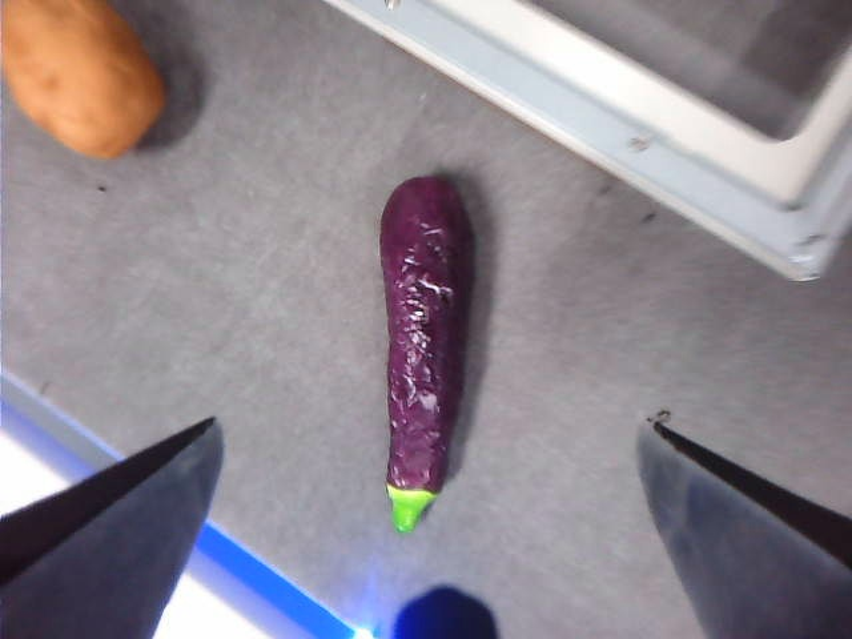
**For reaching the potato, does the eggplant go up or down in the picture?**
Up.

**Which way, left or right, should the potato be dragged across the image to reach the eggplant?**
Right.

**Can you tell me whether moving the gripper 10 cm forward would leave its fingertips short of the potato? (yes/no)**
Yes.

